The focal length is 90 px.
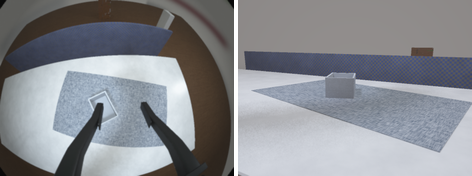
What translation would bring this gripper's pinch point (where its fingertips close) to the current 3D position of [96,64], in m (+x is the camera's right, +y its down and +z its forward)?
(-0.126, -0.157, 0.363)

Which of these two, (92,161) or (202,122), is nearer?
(92,161)

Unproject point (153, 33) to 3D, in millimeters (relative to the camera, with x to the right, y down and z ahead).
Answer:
(290, -431, 556)

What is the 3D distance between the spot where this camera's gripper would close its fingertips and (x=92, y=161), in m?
0.397

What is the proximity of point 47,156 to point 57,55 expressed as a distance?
0.798 meters

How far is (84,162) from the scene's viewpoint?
295 millimetres

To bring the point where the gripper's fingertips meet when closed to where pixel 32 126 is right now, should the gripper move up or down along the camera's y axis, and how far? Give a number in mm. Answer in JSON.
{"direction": "down", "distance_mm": 209}

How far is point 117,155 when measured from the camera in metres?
0.327

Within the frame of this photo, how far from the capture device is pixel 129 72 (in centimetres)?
47.5

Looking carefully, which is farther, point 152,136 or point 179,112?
point 179,112

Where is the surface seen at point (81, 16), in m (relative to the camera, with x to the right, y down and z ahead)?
(-0.992, -2.017, 1.769)

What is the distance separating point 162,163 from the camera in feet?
1.018

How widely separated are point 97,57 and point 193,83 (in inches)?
71.43

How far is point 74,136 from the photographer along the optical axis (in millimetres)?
338

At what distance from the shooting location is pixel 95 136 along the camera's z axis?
350 mm

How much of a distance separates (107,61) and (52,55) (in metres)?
0.586

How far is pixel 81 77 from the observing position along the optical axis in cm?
44.3

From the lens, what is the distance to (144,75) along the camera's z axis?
47.8 cm

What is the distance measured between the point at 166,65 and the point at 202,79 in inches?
74.08

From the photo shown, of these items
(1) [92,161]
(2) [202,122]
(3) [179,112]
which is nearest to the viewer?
(1) [92,161]

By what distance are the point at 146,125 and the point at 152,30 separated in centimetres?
65.0

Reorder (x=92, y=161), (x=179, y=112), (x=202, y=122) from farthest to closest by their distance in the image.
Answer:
(x=202, y=122) → (x=179, y=112) → (x=92, y=161)

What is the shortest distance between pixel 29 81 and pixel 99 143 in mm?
633

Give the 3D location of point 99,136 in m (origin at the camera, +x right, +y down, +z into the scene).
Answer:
(-0.080, 0.220, 0.352)

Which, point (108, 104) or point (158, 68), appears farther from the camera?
point (158, 68)

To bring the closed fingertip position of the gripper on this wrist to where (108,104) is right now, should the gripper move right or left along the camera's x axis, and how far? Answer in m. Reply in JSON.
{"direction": "left", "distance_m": 0.049}

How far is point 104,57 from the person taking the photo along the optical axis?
497 millimetres
